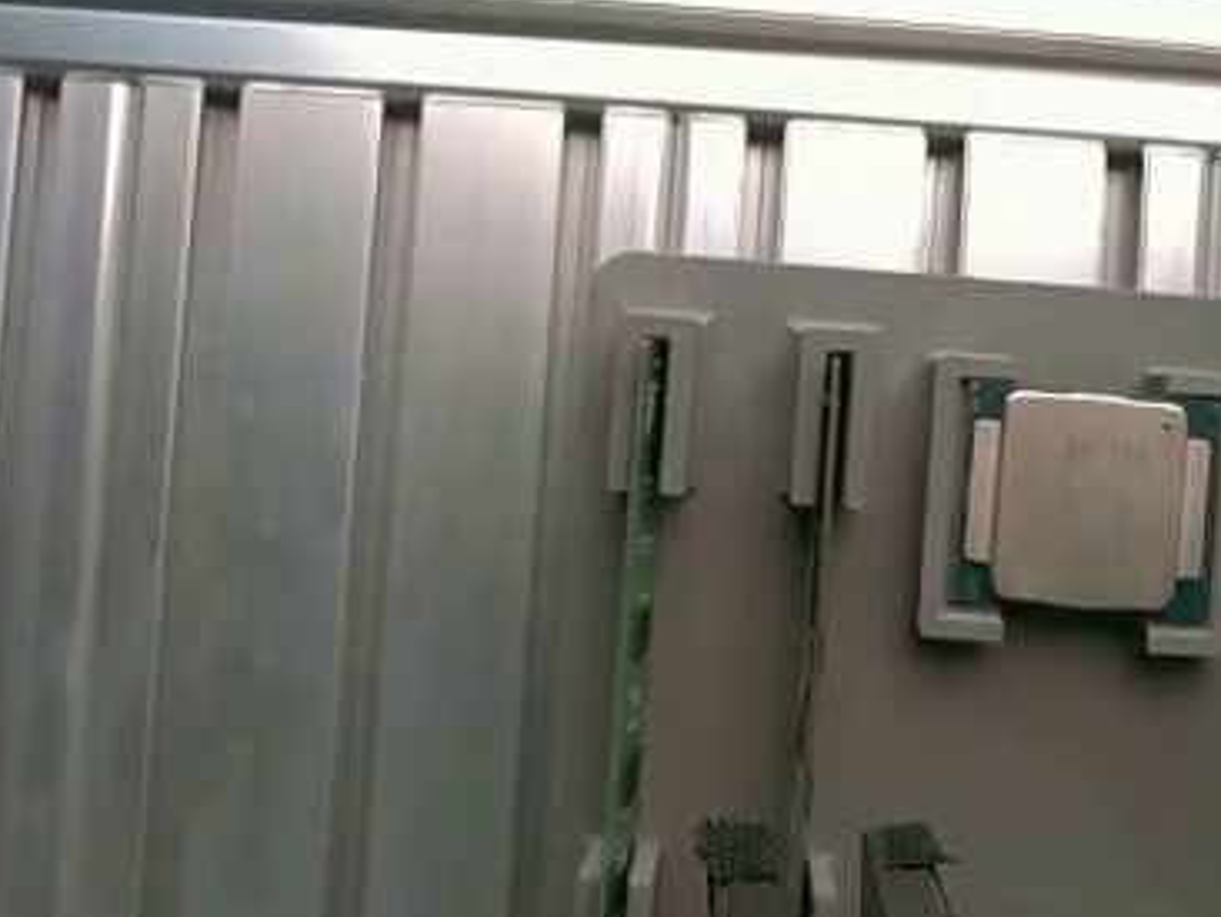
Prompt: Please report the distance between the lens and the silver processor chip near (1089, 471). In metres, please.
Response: 0.266 m

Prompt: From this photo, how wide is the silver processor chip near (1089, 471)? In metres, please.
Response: 0.038 m

